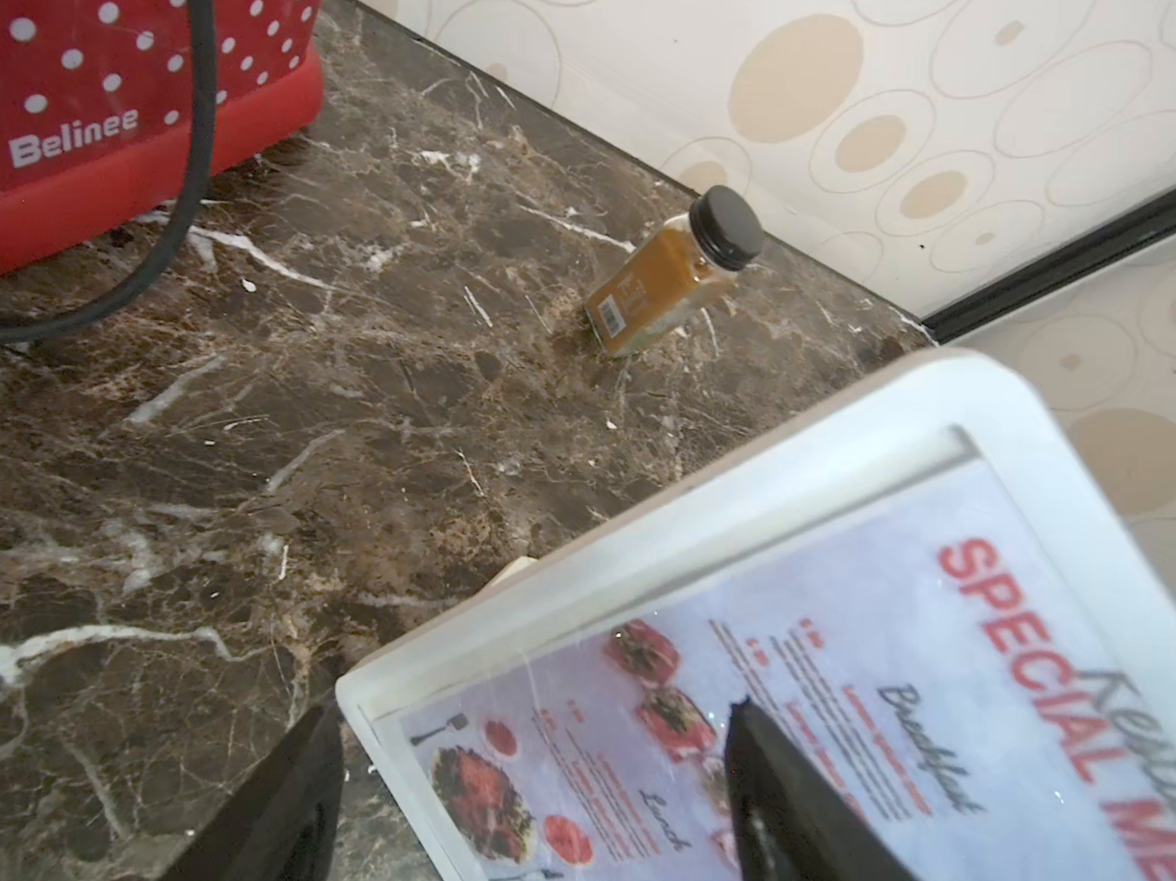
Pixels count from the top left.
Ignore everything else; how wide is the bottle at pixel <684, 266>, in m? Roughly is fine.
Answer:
approx. 0.05 m
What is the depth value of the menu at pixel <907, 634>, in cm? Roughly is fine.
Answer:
approx. 10 cm
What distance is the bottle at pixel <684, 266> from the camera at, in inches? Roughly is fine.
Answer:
approx. 12 in
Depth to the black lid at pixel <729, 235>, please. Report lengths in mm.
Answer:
approx. 286 mm
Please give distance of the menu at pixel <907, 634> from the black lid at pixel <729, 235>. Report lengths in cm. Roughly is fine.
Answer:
approx. 23 cm
